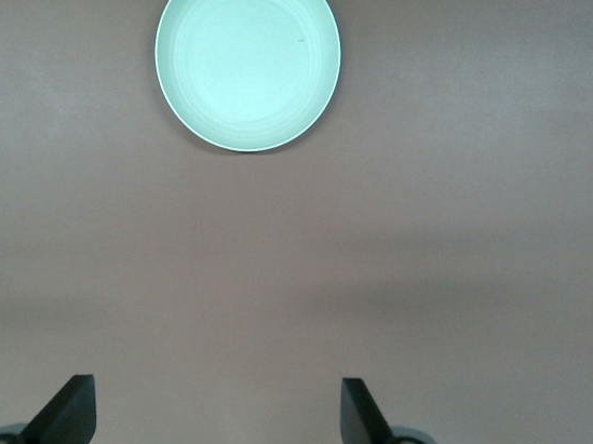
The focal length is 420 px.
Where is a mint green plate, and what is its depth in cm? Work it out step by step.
Location: (248, 46)
Opposite edges: (156, 62), (339, 62)
Size in pixels = 339 − 156 = 183 px
True size ≈ 22.6 cm
Distance = focal length × true size ÷ size in pixels = 420 × 22.6 ÷ 183 = 51.9 cm
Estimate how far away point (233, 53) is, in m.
0.524
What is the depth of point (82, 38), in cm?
51.9
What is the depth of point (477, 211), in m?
0.576
